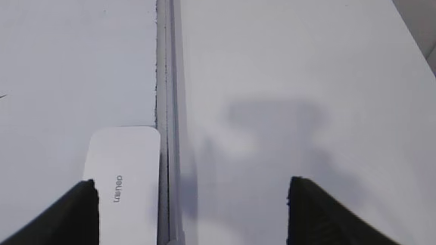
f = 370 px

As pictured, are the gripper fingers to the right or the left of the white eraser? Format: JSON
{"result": "right"}
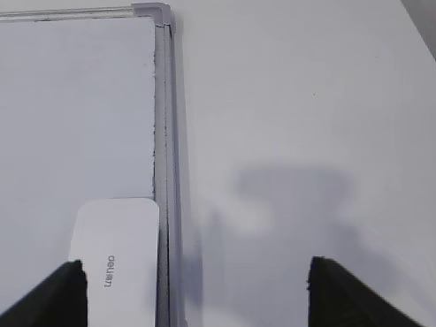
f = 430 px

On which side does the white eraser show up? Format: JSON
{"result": "left"}
